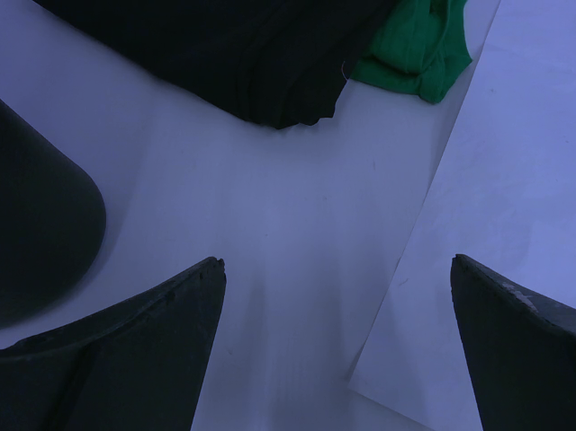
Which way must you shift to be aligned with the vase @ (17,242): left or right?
Left
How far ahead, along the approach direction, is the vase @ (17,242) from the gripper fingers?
~0.9 centimetres
